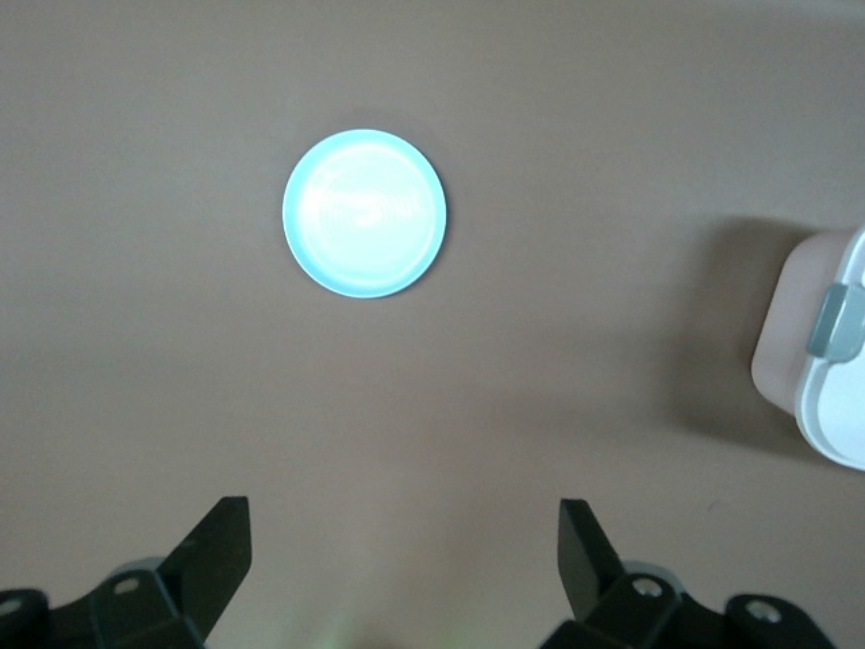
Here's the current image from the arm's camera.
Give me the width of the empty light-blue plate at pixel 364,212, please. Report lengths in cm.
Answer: 19 cm
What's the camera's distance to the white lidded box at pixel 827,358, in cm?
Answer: 44 cm
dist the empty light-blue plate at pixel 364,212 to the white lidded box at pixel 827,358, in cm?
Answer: 47 cm
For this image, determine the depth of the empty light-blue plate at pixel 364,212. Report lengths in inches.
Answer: 23 in
